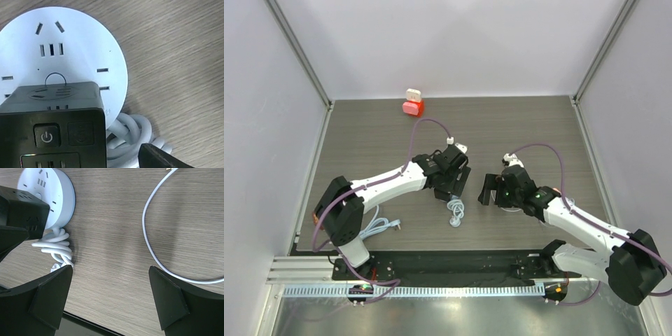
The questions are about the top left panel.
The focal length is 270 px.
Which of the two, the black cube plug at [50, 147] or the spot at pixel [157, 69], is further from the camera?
the spot at pixel [157, 69]
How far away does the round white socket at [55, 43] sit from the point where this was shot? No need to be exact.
around 18cm
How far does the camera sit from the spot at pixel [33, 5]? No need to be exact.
around 20cm
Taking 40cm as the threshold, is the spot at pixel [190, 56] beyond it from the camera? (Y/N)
N
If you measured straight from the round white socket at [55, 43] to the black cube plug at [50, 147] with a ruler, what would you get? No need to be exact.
around 8cm
